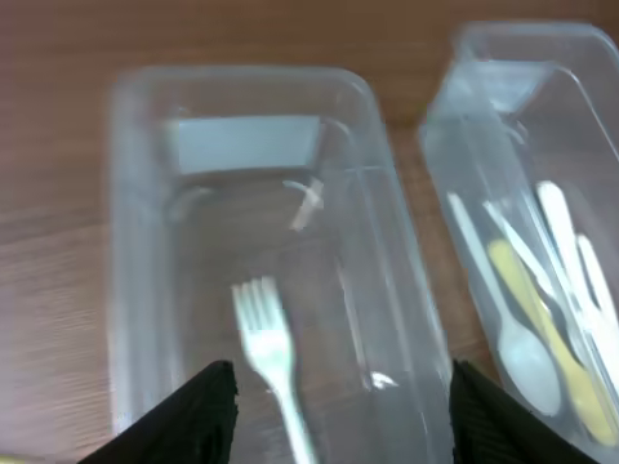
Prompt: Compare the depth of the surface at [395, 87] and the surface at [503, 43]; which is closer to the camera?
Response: The surface at [503, 43] is in front.

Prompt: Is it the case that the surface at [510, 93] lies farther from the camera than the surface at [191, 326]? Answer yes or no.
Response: Yes

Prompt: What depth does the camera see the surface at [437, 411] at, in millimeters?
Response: Around 267 millimeters.

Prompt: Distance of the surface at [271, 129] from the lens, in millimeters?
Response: 260 millimeters or so.

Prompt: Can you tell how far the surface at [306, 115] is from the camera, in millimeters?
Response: 252 millimeters, roughly.

